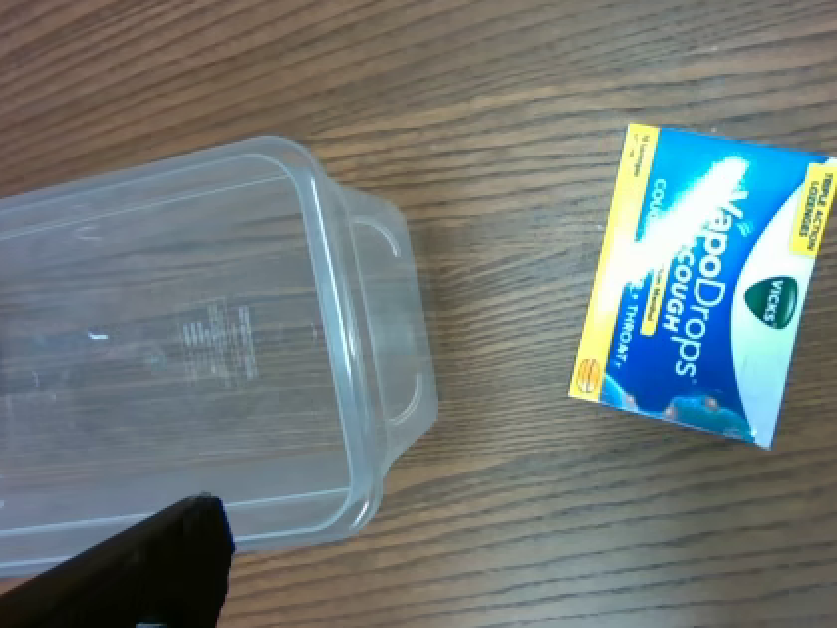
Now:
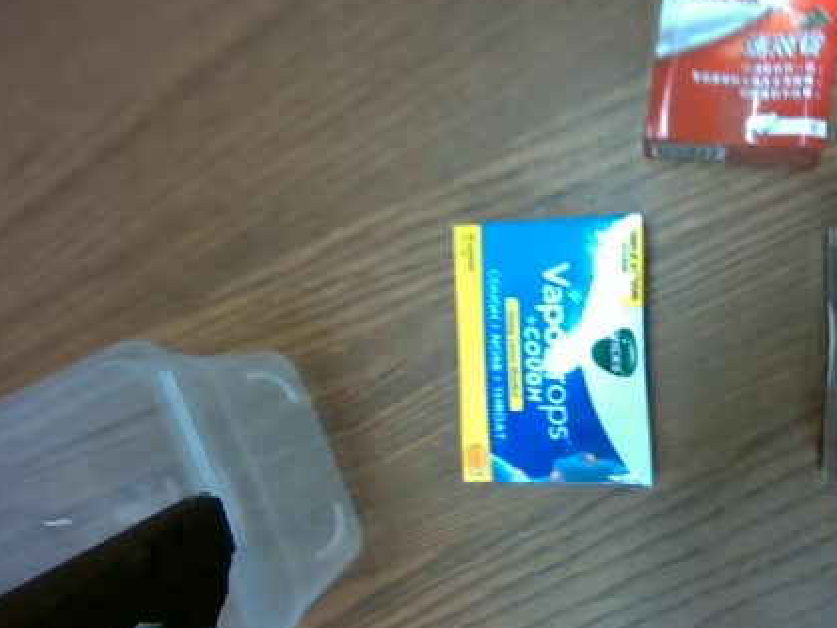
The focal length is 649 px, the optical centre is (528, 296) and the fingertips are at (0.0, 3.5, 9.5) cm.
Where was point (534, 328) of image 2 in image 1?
[690, 254]
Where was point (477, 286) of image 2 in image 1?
[638, 192]
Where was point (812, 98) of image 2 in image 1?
out of view
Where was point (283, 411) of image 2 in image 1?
[391, 272]
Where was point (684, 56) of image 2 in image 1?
out of view
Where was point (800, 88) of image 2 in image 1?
out of view
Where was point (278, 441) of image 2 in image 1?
[384, 300]
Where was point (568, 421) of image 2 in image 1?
[699, 360]
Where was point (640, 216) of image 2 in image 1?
out of view
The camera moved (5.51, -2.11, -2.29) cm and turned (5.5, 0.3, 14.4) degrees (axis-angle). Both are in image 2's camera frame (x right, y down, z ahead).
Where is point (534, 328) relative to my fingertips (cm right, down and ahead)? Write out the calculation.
Same point in image 1: (690, 254)
Lens distortion: small
Corrected for the turn = (690, 254) rotated by (-5.5, -0.3, -14.4) degrees = (678, 277)
Shift in x = 678 - 534 = 144 px
Pixels from centre = 678 - 528 = 150 px
Depth = (focal length × move right - pixels from centre × move ahead) / shift = (649 × 5.51 - 150 × (-2.29)) / 144 = (3575.99 - (-343.5)) / 144 = 3919.49 / 144 = 27.2 cm
Right of the camera = (x - centre x) × depth / focal length = (534 - 528) × 27.2 / 649 = 0.3 cm
Down from the camera = (y - centre y) × depth / focal length = (328 - 296) × 27.2 / 649 = 1.3 cm
Offset = (right, down, depth) - fingertips = (0.3, 1.3, 27.2) - (0.0, 3.5, 9.5) = (0.3, -2.2, 17.7) cm
If I closed now, would that point be between the fingertips? no
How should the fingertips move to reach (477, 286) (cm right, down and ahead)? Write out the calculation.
Same point in image 1: (638, 192)
Lens distortion: small
Corrected for the turn = (638, 192) rotated by (-5.5, -0.3, -14.4) degrees = (612, 231)
Shift in x = 612 - 477 = 135 px
Pixels from centre = 612 - 528 = 84 px
Depth = (focal length × move right - pixels from centre × move ahead) / shift = (649 × 5.51 - 84 × (-2.29)) / 135 = (3575.99 - (-192.36)) / 135 = 3768.35 / 135 = 27.9 cm
Right of the camera = (x - centre x) × depth / focal length = (477 - 528) × 27.9 / 649 = -2.2 cm
Down from the camera = (y - centre y) × depth / focal length = (286 - 296) × 27.9 / 649 = -0.4 cm
Offset = (right, down, depth) - fingertips = (-2.2, -0.4, 27.9) - (0.0, 3.5, 9.5) = (-2.2, -3.9, 18.4) cm
If I closed now, would that point be between the fingertips? no
